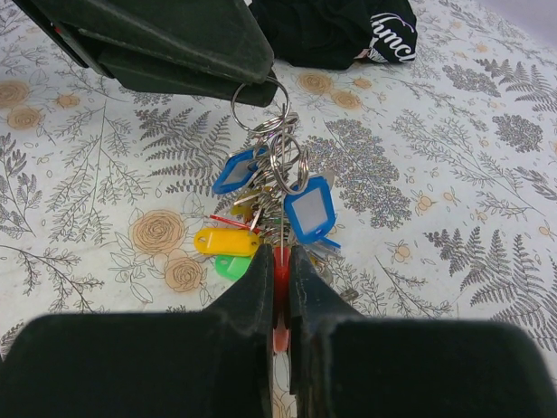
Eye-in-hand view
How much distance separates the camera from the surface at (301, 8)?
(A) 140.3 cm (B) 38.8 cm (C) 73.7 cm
B
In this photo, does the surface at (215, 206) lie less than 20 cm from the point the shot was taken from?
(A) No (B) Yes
A
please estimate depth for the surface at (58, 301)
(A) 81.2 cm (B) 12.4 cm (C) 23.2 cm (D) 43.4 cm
C
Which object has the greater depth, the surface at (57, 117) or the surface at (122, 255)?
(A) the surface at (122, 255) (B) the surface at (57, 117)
B
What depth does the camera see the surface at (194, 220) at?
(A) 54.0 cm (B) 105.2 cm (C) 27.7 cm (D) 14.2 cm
C
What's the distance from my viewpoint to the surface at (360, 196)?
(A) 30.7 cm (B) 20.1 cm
A
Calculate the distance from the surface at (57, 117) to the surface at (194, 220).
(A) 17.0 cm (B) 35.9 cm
A
